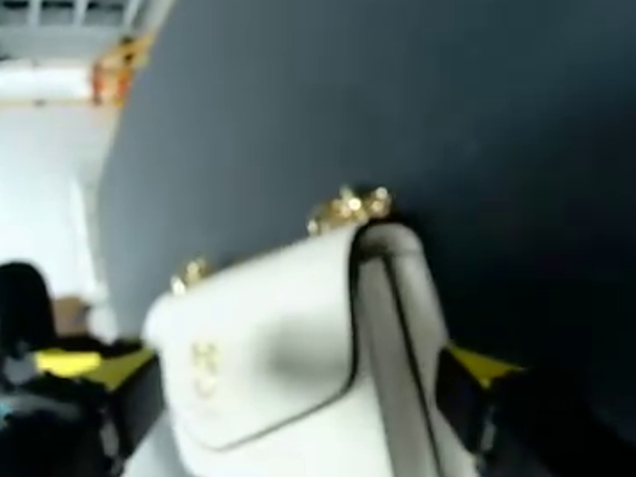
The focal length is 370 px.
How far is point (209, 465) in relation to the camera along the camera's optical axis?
20.3cm

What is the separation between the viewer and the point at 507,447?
66 millimetres

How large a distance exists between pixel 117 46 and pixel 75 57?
16.36 inches

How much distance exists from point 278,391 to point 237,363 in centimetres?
2.7

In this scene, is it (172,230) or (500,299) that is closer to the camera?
(500,299)

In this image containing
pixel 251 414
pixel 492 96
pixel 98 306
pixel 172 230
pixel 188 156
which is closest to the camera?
pixel 492 96

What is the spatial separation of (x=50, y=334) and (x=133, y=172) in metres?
0.286

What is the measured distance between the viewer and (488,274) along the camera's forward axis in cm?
13.2

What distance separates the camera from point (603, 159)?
0.093 meters

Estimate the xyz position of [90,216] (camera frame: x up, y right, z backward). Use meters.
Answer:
(0.132, -1.572, -2.274)

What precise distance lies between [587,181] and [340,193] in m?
0.116

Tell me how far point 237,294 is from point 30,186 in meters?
2.772

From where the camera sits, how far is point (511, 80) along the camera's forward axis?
0.113m

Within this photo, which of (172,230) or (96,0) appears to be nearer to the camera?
(172,230)

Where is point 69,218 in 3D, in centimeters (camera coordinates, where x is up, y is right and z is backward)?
(11.7, -174.1, -223.4)

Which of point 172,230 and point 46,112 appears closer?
point 172,230

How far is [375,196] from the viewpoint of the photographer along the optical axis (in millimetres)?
157

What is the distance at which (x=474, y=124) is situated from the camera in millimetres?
127

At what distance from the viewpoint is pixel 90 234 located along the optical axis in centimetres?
223.4

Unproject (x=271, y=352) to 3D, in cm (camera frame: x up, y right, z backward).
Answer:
(-4.4, -1.8, -14.0)

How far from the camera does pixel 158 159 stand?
0.391 m

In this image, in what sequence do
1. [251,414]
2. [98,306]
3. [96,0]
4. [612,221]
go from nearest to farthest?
[612,221]
[251,414]
[98,306]
[96,0]

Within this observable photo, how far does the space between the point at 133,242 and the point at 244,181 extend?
1.181 feet
